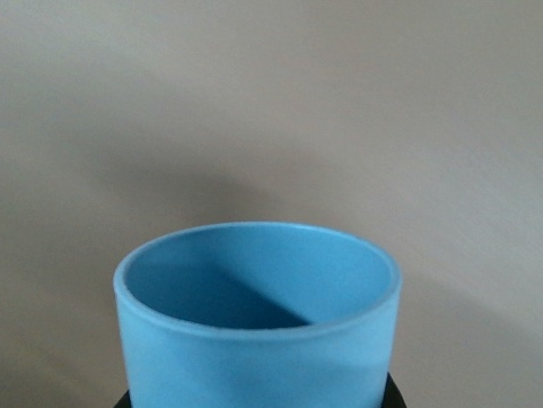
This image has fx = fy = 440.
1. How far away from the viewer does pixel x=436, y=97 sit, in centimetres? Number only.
22.7
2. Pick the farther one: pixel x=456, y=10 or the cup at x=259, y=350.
pixel x=456, y=10
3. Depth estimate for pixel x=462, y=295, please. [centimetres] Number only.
23.1
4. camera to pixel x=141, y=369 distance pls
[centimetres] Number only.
10.5
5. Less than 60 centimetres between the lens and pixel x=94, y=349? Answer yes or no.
Yes
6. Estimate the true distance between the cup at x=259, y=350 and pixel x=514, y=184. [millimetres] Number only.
190
